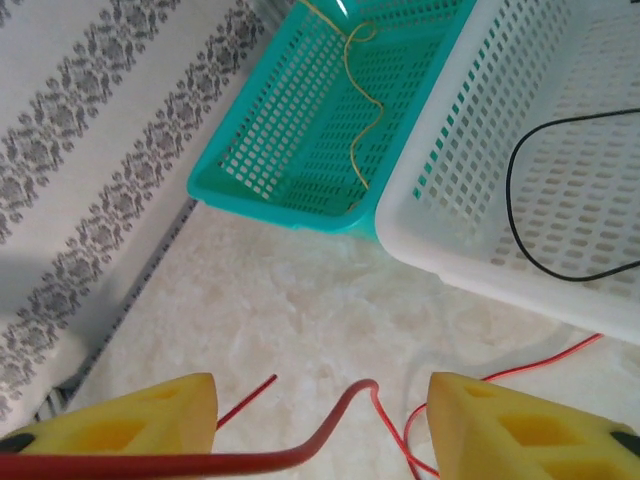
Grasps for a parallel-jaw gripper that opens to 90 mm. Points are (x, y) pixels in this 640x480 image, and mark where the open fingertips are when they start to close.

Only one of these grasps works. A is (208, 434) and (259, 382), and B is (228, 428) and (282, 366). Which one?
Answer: B

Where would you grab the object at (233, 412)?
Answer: [[249, 386], [262, 411]]

